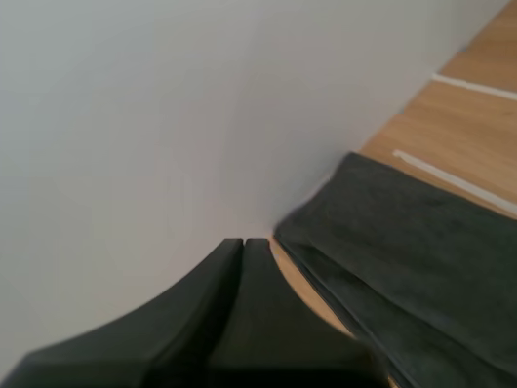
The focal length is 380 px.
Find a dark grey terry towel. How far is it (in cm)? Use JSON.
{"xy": [472, 299], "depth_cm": 37.9}
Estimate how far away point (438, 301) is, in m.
0.393
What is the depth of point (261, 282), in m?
0.091
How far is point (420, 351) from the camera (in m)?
0.374
